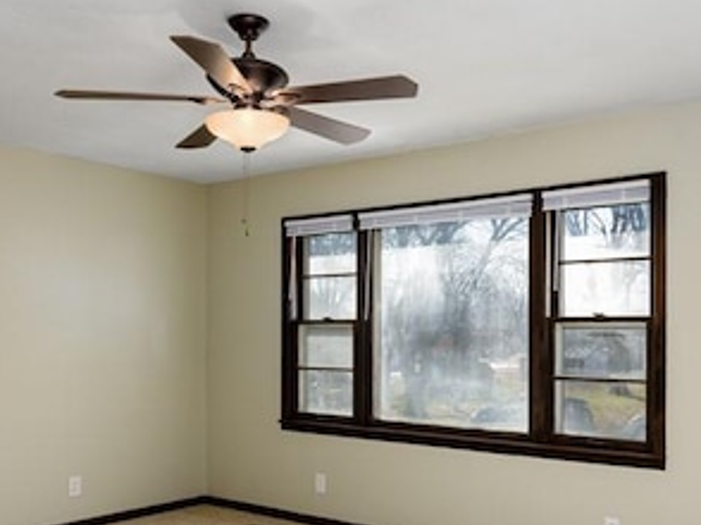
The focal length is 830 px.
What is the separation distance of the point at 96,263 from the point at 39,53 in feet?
7.88

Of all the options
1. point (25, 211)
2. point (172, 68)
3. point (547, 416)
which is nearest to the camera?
point (172, 68)

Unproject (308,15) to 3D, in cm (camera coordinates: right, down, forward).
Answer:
(-15, -89, 312)

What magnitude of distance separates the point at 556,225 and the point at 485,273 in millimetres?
562

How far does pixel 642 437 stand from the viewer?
425cm

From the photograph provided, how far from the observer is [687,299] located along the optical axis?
4121 mm

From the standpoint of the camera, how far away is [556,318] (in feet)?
15.2

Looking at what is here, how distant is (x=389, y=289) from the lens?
5540mm

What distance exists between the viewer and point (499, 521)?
4.71 m

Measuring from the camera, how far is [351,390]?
562cm

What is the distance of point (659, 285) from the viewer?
166 inches

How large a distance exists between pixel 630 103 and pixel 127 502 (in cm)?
425

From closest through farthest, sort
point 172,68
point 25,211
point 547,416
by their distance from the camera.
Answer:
point 172,68, point 547,416, point 25,211

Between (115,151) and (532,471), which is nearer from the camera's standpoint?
(532,471)

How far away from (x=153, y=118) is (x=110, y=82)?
25.5 inches

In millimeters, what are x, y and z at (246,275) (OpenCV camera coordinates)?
(-764, 110, 6261)

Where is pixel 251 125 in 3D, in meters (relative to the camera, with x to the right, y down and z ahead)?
(-0.36, -0.50, 3.13)

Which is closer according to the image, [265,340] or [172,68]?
[172,68]

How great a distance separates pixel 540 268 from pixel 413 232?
1006 millimetres

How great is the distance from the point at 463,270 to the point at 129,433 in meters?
2.69

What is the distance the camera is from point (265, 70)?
305 cm

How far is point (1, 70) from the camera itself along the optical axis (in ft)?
12.8

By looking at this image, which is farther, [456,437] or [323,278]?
[323,278]
